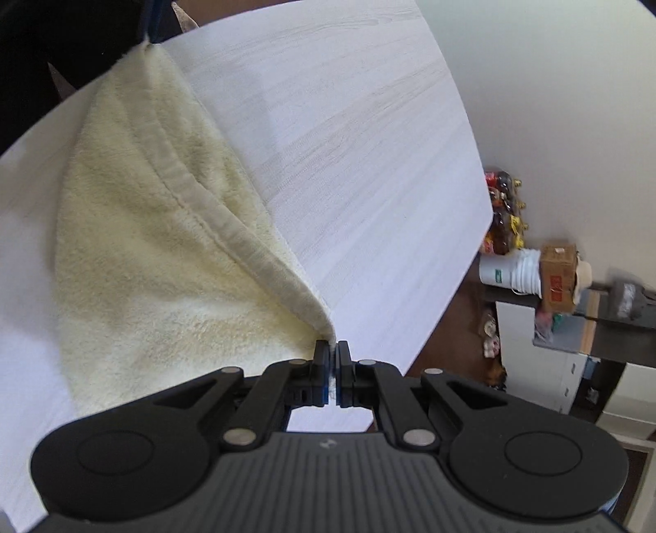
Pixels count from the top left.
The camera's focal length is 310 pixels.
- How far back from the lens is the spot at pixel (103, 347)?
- 0.110 m
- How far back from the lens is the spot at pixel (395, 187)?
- 0.243 m
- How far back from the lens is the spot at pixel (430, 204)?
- 0.281 m
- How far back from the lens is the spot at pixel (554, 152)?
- 1.245 m
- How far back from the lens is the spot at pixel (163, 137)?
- 0.118 m
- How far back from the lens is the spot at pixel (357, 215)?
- 0.217 m
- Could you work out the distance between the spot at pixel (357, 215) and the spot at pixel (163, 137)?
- 0.142 m
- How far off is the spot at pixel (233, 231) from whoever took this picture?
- 0.144 m
